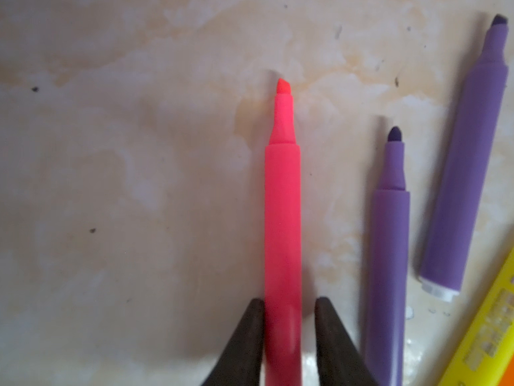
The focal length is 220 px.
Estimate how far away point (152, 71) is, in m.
0.093
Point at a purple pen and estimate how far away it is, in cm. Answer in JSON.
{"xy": [443, 265], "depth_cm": 9.5}
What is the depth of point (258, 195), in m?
0.097
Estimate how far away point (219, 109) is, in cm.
9.6
